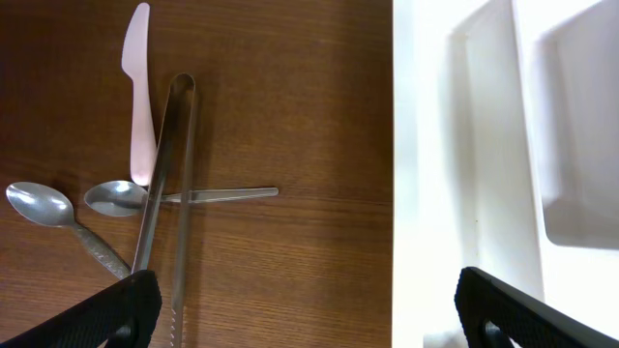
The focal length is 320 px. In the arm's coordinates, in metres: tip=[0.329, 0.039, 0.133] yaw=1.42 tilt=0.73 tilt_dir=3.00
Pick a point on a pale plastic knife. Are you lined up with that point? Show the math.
Pale plastic knife: at (133, 48)
Spot straight below the gripper: (309, 272)
Offset right in the image: about -0.159 m
Offset up in the image: about 0.188 m
Image right, in the arm's axes = (cos(yaw), sin(yaw)) = (cos(1.42), sin(1.42)) = (0.150, 0.989)
Image up, in the arm's axes = (-sin(yaw), cos(yaw)) = (-0.989, 0.150)
Move = offset right * image right + offset up * image up = -0.159 * (0.150, 0.989) + 0.188 * (-0.989, 0.150) = (-0.210, -0.129) m
New position = tip + move = (0.329, 0.039) + (-0.210, -0.129) = (0.119, -0.090) m
Length of the move = sqrt((-0.210)^2 + (-0.129)^2) = 0.246 m
Lined up (within 0.02 m)? 0.246 >= 0.02, so no
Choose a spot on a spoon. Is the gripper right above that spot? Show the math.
Spoon: at (42, 204)
Spot straight below the gripper: (309, 272)
Offset right in the image: about -0.195 m
Offset up in the image: about 0.045 m
Image right, in the arm's axes = (cos(yaw), sin(yaw)) = (cos(1.42), sin(1.42)) = (0.150, 0.989)
Image up, in the arm's axes = (-sin(yaw), cos(yaw)) = (-0.989, 0.150)
Move = offset right * image right + offset up * image up = -0.195 * (0.150, 0.989) + 0.045 * (-0.989, 0.150) = (-0.074, -0.186) m
New position = tip + move = (0.329, 0.039) + (-0.074, -0.186) = (0.255, -0.147) m
Length of the move = sqrt((-0.074)^2 + (-0.186)^2) = 0.200 m
Lined up (within 0.02 m)? 0.200 >= 0.02, so no
